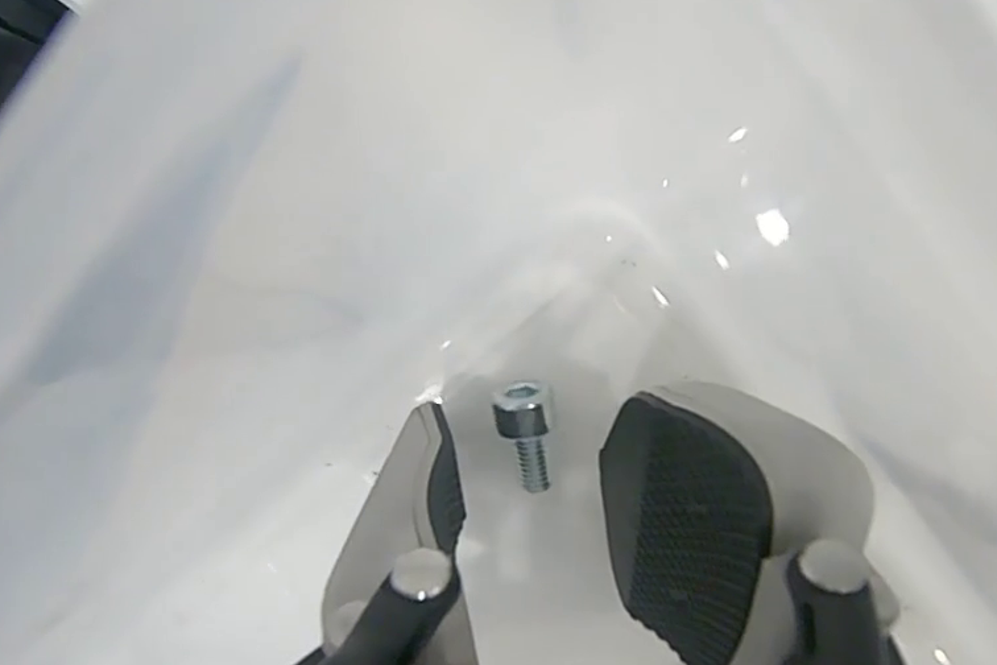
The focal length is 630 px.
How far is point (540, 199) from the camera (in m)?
0.115
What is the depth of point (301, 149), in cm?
11.6
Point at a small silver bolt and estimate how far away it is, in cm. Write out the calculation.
Pixel: (528, 436)
Edges: (517, 383), (526, 489)
Size in the image = √((526 - 517)² + (489 - 383)²) = 106 px
Actual size ≈ 2.0 cm
Depth = focal length × actual size / size in the image = 630 × 2.0 / 106 = 11.9 cm
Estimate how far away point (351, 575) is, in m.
0.087
